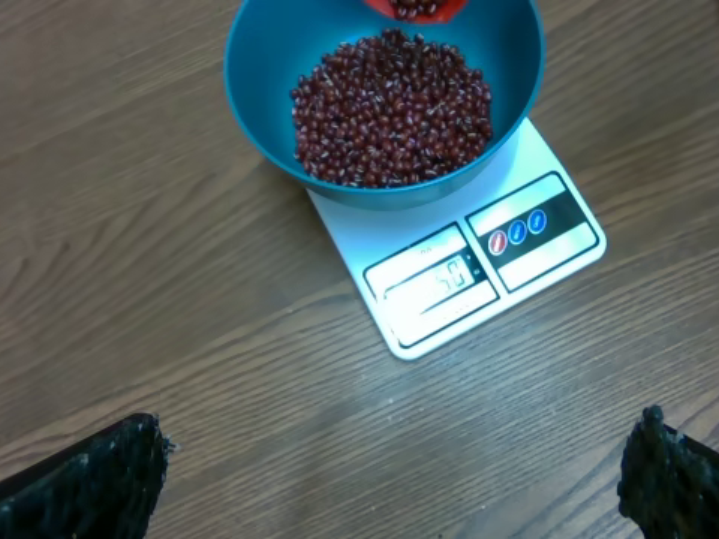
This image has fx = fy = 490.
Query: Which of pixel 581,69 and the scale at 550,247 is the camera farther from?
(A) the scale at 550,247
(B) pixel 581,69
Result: B
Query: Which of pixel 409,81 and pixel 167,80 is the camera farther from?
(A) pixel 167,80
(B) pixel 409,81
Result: A
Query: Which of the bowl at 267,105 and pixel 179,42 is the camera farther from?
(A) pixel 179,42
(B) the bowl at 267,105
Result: A
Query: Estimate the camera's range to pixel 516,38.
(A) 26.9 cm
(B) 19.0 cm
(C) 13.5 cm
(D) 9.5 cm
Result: A
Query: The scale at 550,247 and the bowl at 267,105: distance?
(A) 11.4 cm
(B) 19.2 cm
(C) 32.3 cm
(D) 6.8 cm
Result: B
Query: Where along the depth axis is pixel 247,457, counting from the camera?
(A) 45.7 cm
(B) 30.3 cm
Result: B
